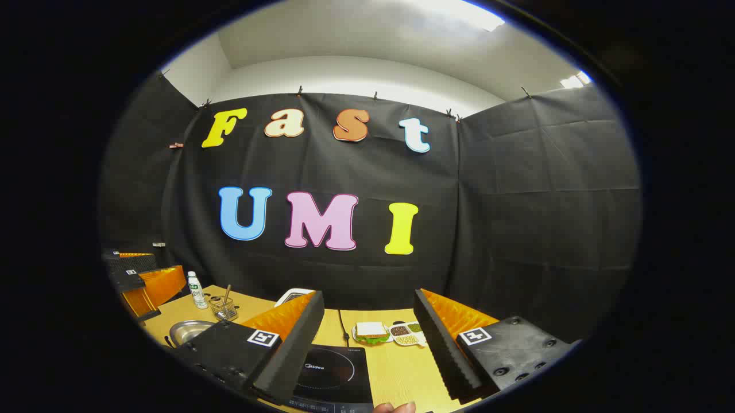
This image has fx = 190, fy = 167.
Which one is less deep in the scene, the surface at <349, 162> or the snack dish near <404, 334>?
Going with the snack dish near <404, 334>.

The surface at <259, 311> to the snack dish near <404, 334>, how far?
Around 644 millimetres, point to point.

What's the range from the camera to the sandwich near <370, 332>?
I'd say 505 millimetres.

